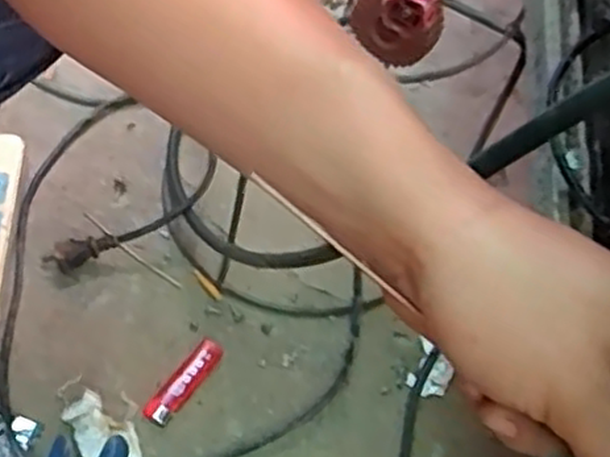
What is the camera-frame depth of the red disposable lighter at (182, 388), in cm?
67.0
